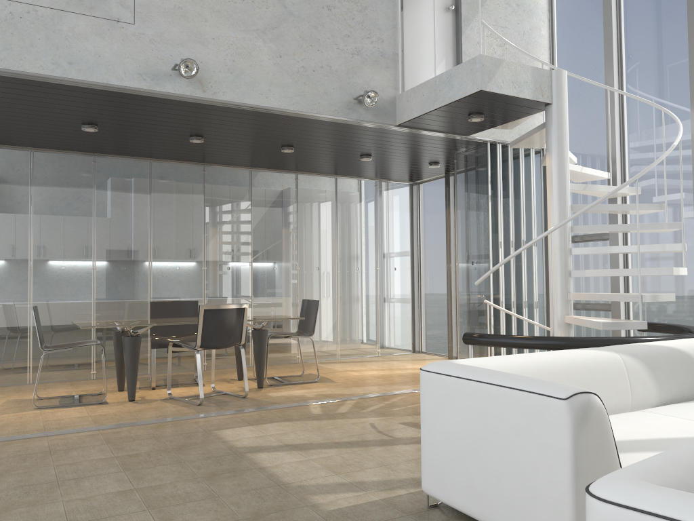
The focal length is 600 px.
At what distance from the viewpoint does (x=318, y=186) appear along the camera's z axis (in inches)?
344

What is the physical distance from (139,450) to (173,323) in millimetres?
1984

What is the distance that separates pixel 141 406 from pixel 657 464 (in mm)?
5052

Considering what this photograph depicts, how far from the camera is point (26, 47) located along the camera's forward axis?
14.7 ft

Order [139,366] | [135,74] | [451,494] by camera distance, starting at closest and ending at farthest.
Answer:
[451,494]
[135,74]
[139,366]

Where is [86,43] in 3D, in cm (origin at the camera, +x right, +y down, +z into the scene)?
(-203, -169, 468)

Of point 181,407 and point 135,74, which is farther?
point 181,407

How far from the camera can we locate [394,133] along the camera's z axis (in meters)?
6.42

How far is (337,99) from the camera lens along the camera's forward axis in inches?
227

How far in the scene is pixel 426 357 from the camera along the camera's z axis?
887 cm

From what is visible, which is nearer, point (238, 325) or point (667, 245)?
point (667, 245)

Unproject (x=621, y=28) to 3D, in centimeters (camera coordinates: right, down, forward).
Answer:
(293, -247, 642)

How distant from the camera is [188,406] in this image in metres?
5.48

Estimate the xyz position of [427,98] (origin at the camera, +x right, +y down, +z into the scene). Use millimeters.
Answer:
(753, -1522, 5637)

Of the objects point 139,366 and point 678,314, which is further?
point 139,366

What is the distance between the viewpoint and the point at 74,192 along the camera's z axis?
23.4ft

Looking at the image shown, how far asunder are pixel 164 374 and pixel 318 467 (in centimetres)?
445

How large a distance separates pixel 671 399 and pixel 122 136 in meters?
5.58

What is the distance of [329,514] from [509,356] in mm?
1203

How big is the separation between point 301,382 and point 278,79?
3.24 metres

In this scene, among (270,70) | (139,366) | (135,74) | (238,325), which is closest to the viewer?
(135,74)

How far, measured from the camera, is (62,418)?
5.03 metres

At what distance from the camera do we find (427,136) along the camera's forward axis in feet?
21.5
